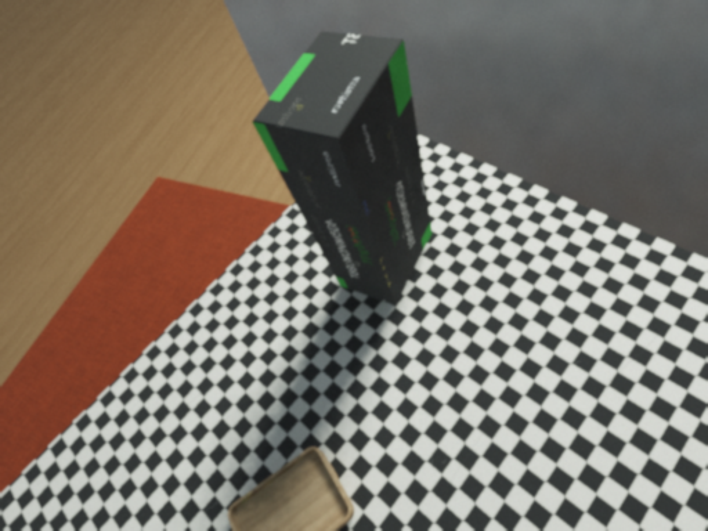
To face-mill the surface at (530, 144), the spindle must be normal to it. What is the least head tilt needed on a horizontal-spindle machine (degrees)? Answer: 0°
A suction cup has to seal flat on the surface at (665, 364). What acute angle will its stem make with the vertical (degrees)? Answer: 0°
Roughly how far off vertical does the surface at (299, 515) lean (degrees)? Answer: 90°
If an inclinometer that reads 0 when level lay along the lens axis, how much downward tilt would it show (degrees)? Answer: 56°
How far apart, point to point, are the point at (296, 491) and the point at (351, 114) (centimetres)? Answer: 27.2 centimeters
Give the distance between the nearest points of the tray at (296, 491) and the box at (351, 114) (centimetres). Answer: 13.3 centimeters
